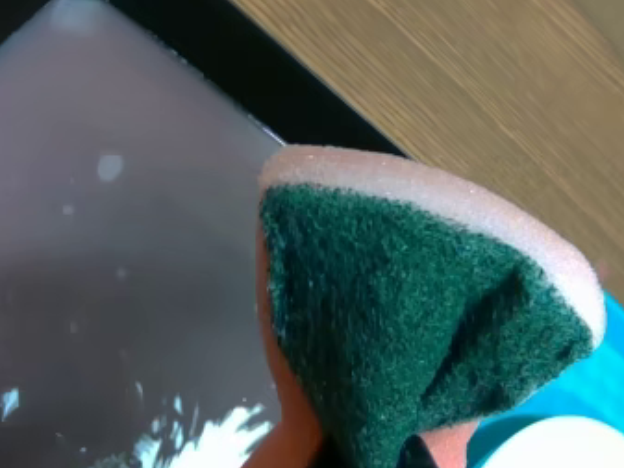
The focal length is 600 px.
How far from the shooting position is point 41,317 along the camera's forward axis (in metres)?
0.206

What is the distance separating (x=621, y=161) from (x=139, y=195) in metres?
0.337

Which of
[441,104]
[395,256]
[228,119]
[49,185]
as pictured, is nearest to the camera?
[395,256]

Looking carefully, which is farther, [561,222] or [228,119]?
[561,222]

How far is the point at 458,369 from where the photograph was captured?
8.4 centimetres

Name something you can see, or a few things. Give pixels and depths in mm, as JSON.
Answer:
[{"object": "sponge", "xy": [404, 306], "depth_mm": 82}]

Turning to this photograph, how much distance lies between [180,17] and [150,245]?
0.312 feet

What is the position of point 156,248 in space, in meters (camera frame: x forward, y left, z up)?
(0.231, 0.057, -0.006)

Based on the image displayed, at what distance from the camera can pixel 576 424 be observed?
296 mm

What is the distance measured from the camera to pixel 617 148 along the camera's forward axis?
1.354 feet

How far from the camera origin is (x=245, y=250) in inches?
9.77

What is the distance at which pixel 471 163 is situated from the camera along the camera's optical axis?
1.091ft

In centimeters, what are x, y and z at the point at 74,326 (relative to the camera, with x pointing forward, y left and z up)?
(21.0, 7.9, -3.1)

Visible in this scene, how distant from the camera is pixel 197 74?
26.3 cm

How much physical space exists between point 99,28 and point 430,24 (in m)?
0.190

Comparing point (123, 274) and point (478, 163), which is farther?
point (478, 163)

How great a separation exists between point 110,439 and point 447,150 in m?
0.219

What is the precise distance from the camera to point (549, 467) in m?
0.288
